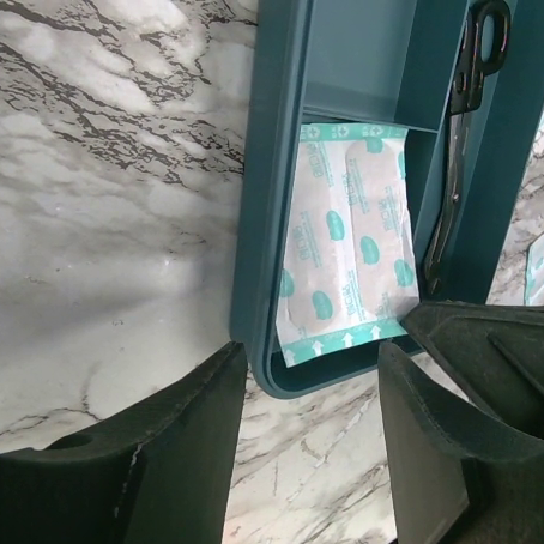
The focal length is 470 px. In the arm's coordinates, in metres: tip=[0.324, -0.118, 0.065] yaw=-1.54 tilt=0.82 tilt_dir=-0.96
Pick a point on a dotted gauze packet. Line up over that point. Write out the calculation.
Dotted gauze packet: pixel (349, 280)
Where the gripper would land: (268, 324)
Error right in the picture ≈ 0.040 m
Error up in the picture ≈ 0.005 m
Picture right, in the arm's axes = (cos(yaw), sin(yaw)) = (cos(-1.54), sin(-1.54)) = (0.031, -1.000)
Picture up, in the arm's axes = (-sin(yaw), cos(yaw)) = (1.000, 0.031)
Move = error right × picture right + error up × picture up = 0.040 × (0.031, -1.000) + 0.005 × (1.000, 0.031) = (0.006, -0.040) m
Goal = tip + move = (0.324, -0.118) + (0.006, -0.040) = (0.330, -0.158) m
Length of the move = √(0.006² + (-0.040)²) = 0.040 m
Already lined up (within 0.02 m)? 0.040 ≥ 0.02, so no
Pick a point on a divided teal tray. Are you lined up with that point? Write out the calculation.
Divided teal tray: pixel (336, 60)
Where the gripper would land: (268, 324)
Error right in the picture ≈ 0.052 m
Error up in the picture ≈ 0.084 m
Picture right, in the arm's axes = (cos(yaw), sin(yaw)) = (cos(-1.54), sin(-1.54)) = (0.031, -1.000)
Picture up, in the arm's axes = (-sin(yaw), cos(yaw)) = (1.000, 0.031)
Move = error right × picture right + error up × picture up = 0.052 × (0.031, -1.000) + 0.084 × (1.000, 0.031) = (0.086, -0.049) m
Goal = tip + move = (0.324, -0.118) + (0.086, -0.049) = (0.410, -0.167) m
Length of the move = √(0.086² + (-0.049)²) = 0.099 m
Lined up (within 0.02 m)? 0.099 ≥ 0.02, so no
